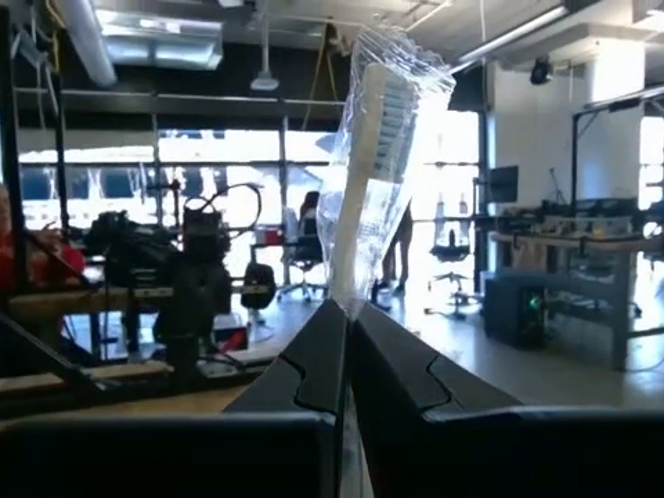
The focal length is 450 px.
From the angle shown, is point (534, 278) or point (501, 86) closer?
point (534, 278)

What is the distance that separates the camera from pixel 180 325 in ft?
1.875

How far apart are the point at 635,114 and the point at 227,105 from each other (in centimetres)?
408.7

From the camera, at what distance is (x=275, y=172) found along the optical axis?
14.976 ft

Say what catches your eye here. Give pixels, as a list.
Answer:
- wrapped toothbrush [375, 165]

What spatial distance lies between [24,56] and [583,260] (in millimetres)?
3752

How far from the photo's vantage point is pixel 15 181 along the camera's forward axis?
5.436ft

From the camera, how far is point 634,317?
10.430ft

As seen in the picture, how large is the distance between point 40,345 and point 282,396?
2.393 ft

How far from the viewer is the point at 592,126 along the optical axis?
14.901 ft

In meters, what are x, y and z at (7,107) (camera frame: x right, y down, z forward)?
(-1.267, -0.553, 1.671)

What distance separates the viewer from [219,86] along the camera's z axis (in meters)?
4.345

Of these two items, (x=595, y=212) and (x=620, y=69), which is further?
(x=620, y=69)

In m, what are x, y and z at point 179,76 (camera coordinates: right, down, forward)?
(-1.477, -1.661, 4.234)

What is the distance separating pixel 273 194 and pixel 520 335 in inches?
102.90

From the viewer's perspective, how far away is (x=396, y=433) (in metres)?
0.071

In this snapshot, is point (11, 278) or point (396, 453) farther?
point (11, 278)

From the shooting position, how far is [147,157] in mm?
4184
